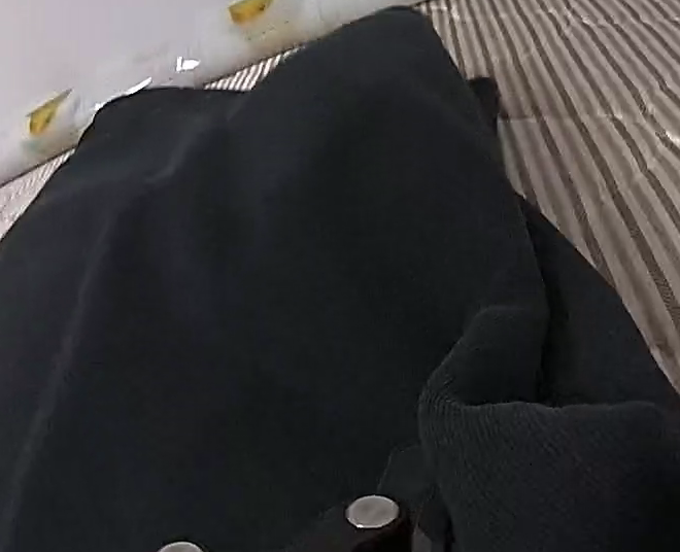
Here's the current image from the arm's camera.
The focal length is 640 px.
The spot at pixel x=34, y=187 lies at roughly 0.53 metres from the camera.
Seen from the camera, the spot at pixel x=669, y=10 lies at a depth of 0.30 metres.
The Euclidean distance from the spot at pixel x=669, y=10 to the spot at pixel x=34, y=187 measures 0.53 metres.
